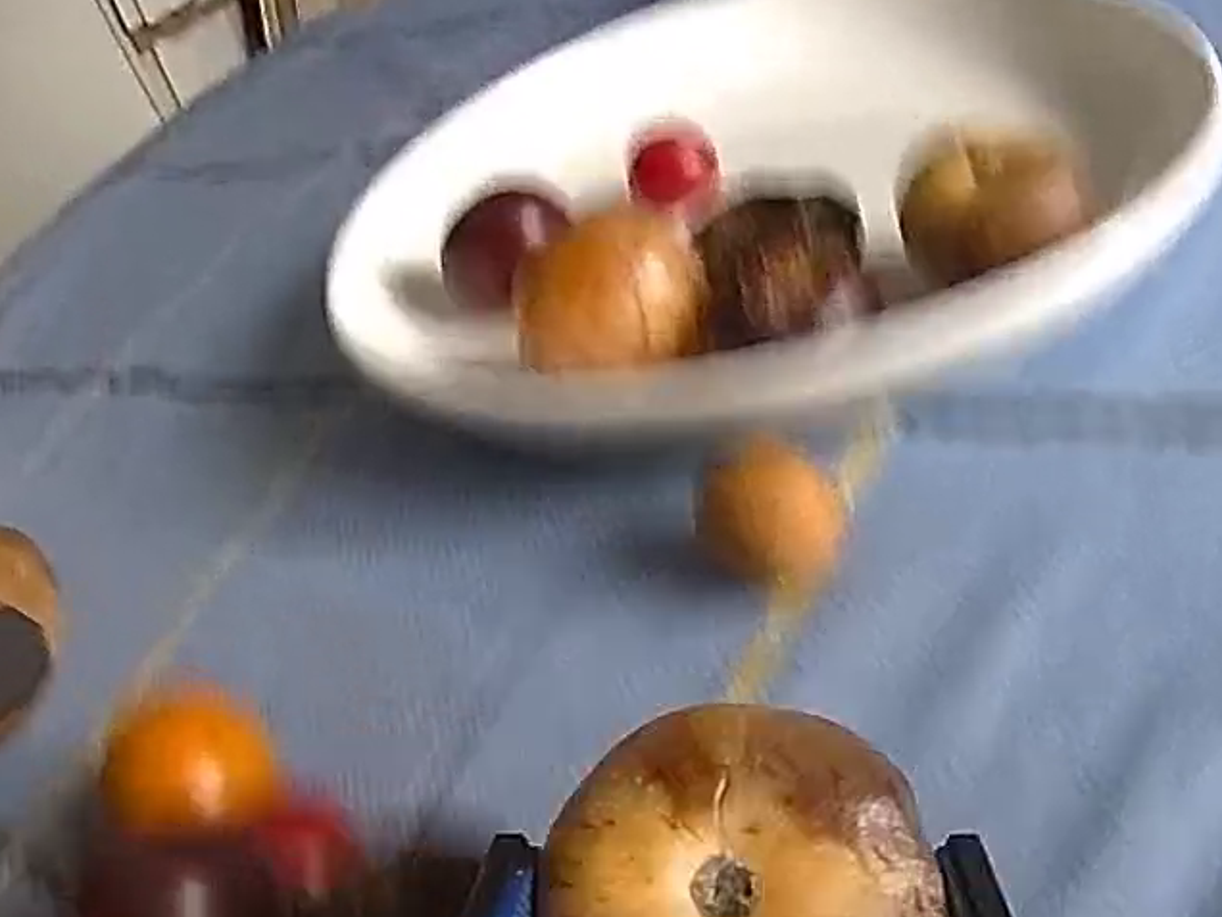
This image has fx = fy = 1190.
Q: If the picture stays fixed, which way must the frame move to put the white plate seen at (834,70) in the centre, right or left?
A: right
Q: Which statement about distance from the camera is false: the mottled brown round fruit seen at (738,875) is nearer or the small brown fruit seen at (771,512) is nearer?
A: the small brown fruit is nearer
